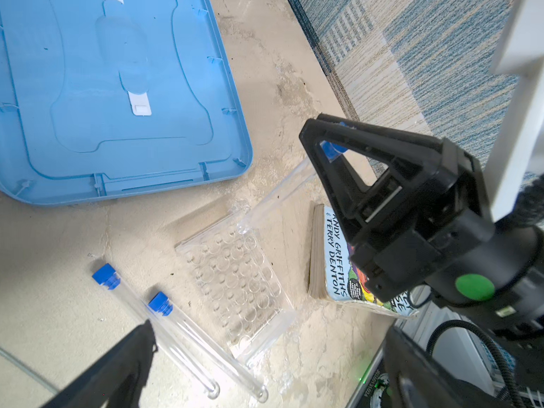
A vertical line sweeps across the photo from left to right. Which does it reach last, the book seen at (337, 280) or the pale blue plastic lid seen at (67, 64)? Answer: the book
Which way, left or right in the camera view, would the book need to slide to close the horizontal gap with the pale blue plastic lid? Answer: left
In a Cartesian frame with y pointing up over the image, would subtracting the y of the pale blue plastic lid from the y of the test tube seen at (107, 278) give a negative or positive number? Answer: negative
